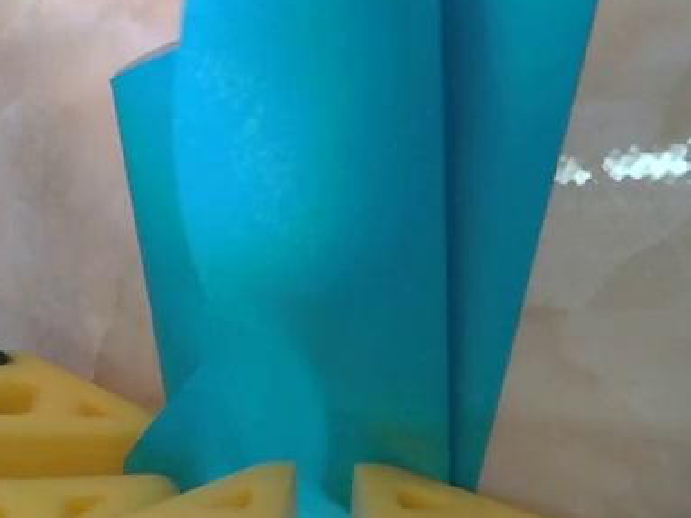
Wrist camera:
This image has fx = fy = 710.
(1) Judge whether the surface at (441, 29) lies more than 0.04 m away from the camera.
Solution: yes
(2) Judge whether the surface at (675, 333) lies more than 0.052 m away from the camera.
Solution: yes
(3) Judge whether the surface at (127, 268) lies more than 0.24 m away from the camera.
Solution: no
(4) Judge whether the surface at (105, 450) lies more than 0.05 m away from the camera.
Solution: yes
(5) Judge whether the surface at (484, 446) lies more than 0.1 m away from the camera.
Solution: no
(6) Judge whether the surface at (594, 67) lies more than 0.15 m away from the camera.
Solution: no
